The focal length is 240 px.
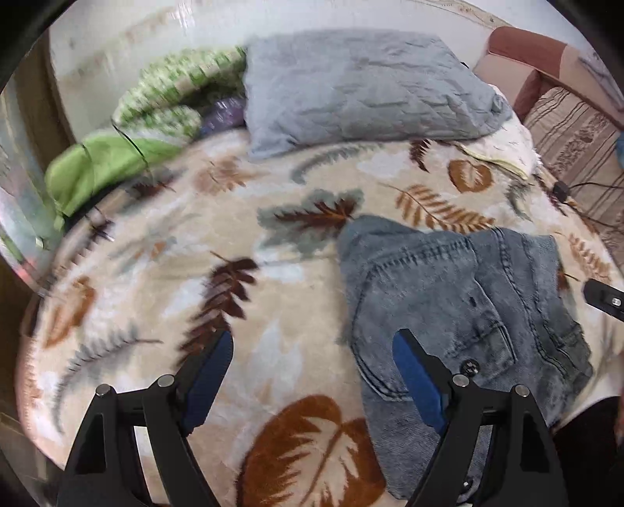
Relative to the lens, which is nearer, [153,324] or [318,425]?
[318,425]

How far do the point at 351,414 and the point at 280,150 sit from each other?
45.3 cm

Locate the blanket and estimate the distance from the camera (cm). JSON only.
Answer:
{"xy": [156, 273], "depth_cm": 25.2}

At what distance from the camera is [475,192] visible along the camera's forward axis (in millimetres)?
332

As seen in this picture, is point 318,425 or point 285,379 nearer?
point 318,425

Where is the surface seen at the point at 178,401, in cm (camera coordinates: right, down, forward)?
(-4.5, 4.4, 6.2)

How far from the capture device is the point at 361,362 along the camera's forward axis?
16.0 centimetres

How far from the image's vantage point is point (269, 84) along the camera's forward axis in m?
0.390

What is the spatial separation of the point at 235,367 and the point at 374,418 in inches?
4.63

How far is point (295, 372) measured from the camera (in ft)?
0.586

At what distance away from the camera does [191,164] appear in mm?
452

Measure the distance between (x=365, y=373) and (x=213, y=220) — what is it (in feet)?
0.912

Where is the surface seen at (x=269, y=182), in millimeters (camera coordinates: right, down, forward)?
(-69, -142, 373)

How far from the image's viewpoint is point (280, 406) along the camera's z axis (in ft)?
0.528

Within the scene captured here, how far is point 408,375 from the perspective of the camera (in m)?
0.089

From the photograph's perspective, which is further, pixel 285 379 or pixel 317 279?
pixel 317 279

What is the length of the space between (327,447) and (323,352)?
0.259 ft

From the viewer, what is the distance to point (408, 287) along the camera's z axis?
16.6 centimetres
